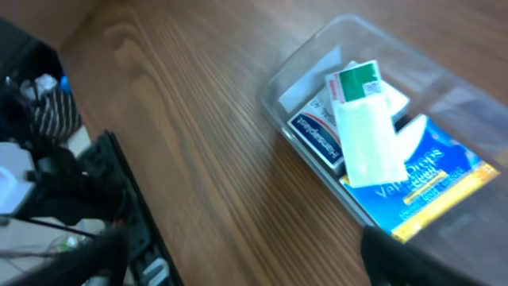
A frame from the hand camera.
### Looking at the gripper, is the container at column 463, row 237 off to its left or its right? Reply in plain English.
I'm going with right.

### How far ahead of your fingertips is the container, counting only the way the gripper faces? [meters] Reply in plain English.
Still 0.115 metres.

### Where does the container lie vertically with respect to the gripper's line of approach, according to the wrist camera? [meters] Reply in plain English.
Jog 0.115 metres down.

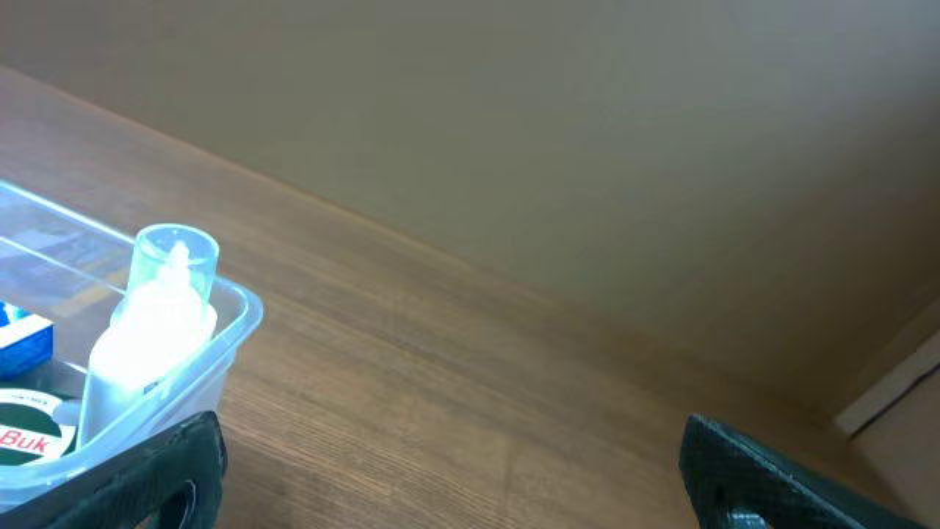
### Looking at the gripper, is the bottle off to its left or its right? Reply in plain English.
I'm going with left.

### How far ahead of your fingertips is the bottle, counting only the way the gripper faces? [meters] Reply in plain English.
Still 0.090 metres.

